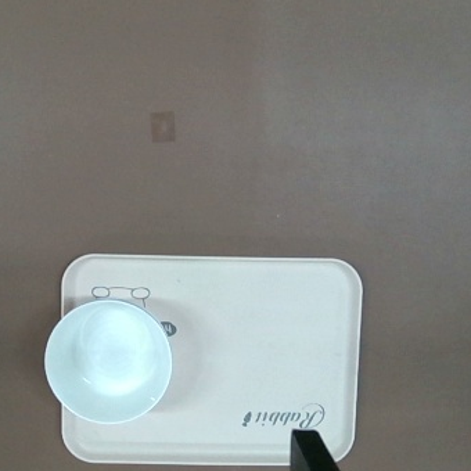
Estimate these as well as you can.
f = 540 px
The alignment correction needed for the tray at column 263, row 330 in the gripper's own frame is 11cm to the right and 7cm down.
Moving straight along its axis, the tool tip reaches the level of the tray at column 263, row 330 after 39cm.
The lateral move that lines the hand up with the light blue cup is 5cm to the left.
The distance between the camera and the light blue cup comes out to 54cm.
